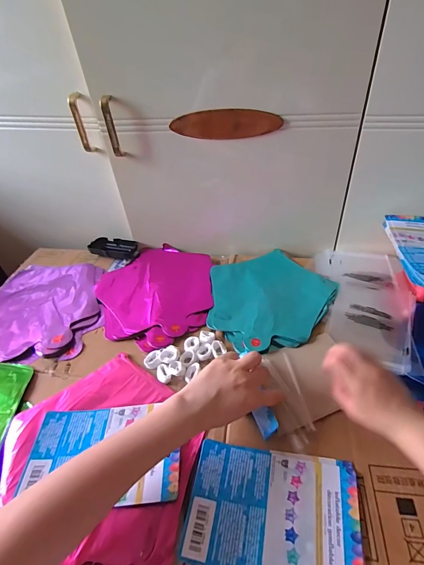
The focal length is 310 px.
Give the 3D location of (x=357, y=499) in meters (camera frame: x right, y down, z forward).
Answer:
(0.164, 0.242, 0.356)

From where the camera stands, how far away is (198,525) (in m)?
0.357

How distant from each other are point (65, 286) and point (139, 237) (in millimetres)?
185

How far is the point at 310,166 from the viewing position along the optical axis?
2.173ft

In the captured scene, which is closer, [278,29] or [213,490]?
[213,490]

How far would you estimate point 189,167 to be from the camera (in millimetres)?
647

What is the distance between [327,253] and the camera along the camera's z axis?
0.684 meters

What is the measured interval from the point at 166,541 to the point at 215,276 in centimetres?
41.1

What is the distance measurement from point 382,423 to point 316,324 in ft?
0.665

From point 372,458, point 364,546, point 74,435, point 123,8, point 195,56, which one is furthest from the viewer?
point 195,56

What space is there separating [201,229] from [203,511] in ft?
1.674

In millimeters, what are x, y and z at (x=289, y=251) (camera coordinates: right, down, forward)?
(180, -74, 707)

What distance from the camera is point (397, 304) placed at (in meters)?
0.550

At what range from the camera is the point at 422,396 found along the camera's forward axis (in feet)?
1.411

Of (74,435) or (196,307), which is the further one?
(196,307)

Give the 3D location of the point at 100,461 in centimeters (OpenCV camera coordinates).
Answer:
(-10.5, 16.9, 31.5)

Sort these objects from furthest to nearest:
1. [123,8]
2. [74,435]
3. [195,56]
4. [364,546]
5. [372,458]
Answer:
[195,56]
[123,8]
[74,435]
[372,458]
[364,546]

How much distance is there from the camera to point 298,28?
23.57 inches

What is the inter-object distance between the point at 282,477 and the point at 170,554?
14.3 centimetres

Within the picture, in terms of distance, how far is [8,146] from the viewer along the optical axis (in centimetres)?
91.3

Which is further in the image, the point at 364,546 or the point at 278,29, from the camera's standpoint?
the point at 278,29

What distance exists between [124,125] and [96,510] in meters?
0.554

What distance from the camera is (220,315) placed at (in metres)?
0.566
